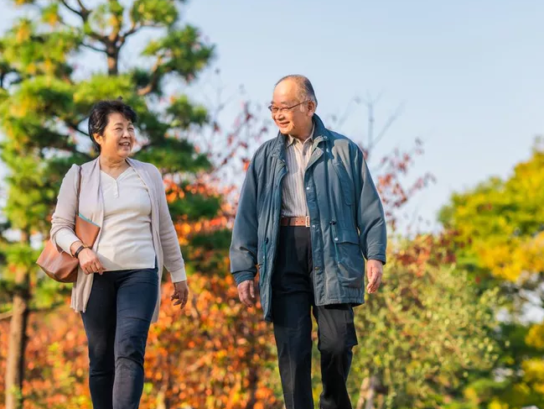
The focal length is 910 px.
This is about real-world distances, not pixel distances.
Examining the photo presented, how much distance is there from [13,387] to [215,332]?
372 cm

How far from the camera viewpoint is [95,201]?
4.96 metres

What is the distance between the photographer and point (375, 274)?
475cm

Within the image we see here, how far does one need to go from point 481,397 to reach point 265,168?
857 inches

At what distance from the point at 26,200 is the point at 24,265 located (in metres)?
0.95

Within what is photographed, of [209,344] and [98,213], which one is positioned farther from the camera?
[209,344]

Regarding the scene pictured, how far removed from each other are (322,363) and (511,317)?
24042mm

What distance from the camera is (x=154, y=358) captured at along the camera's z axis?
17.0 metres

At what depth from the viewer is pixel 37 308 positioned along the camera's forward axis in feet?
50.7

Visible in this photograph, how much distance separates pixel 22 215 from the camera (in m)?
13.2

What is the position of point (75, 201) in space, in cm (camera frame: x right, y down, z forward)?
(-109, -1, 503)

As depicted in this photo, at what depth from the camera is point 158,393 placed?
1730 centimetres

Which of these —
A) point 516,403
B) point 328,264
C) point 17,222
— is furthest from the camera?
point 516,403

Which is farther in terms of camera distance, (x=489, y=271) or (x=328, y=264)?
(x=489, y=271)

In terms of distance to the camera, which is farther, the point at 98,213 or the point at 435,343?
the point at 435,343

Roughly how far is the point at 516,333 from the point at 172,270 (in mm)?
22824

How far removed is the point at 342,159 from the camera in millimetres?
4968

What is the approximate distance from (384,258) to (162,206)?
1.30 metres

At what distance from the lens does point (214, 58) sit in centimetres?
1428

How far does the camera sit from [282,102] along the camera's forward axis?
494cm

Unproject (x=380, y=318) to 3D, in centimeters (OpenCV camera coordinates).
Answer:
(189, 198, 1579)

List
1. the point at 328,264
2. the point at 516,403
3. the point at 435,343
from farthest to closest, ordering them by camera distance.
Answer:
the point at 516,403, the point at 435,343, the point at 328,264

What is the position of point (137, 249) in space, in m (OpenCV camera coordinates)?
(-0.72, 0.24, 4.91)
